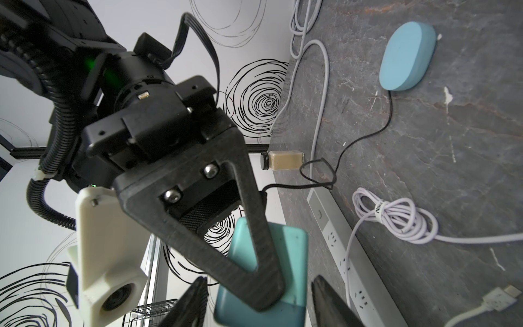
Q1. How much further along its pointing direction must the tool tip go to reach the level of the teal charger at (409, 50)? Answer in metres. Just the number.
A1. 0.147

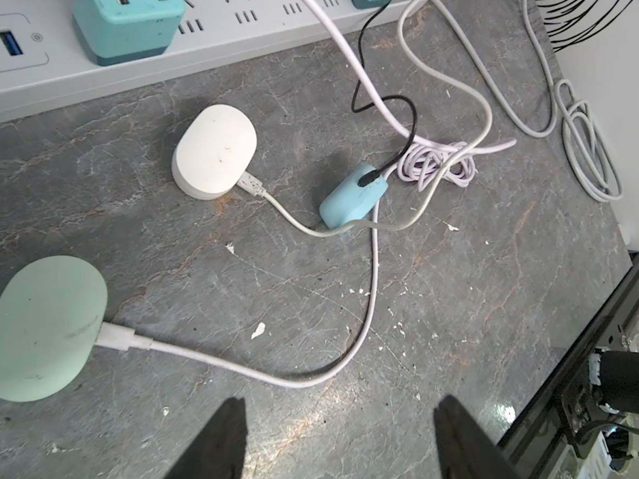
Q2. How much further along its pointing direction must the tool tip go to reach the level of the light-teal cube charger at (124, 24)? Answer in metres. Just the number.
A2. 0.117

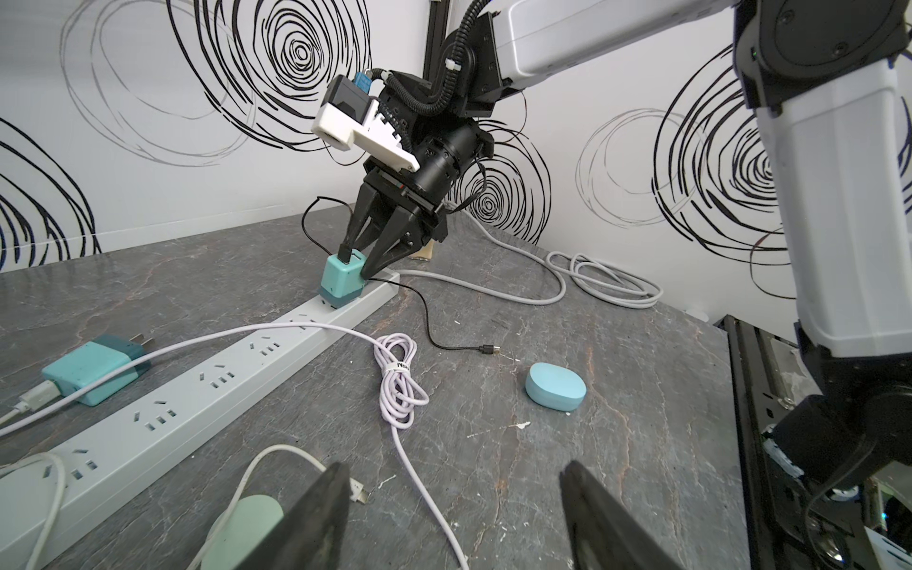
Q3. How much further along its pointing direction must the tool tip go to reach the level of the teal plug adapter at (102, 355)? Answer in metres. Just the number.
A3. 0.145

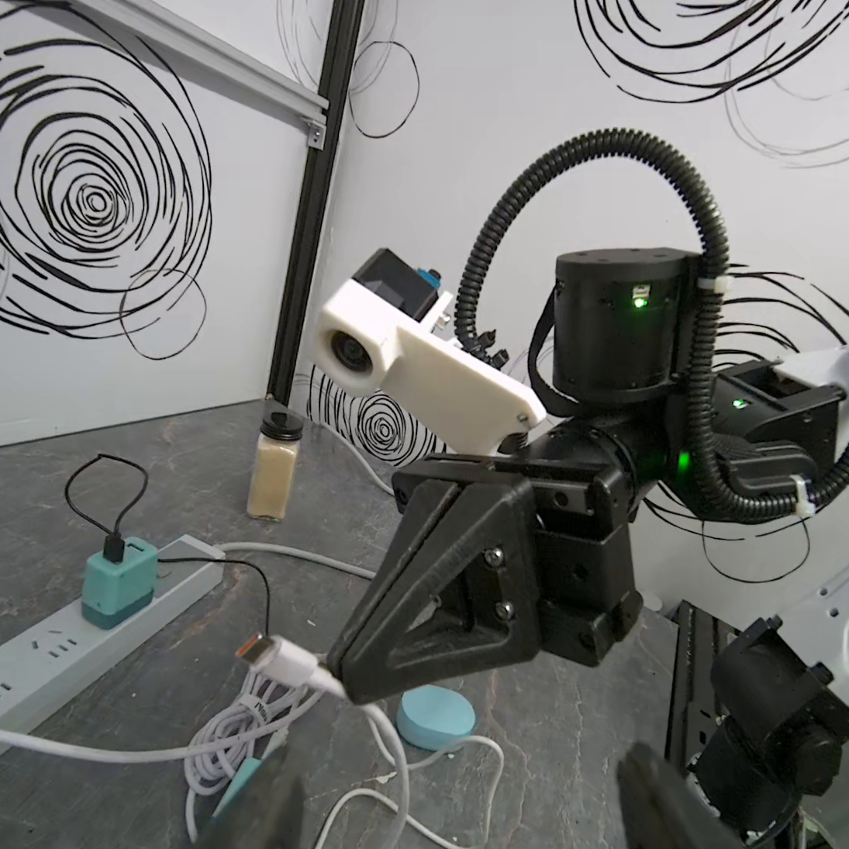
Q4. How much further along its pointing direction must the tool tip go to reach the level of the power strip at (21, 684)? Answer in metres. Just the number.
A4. 0.159

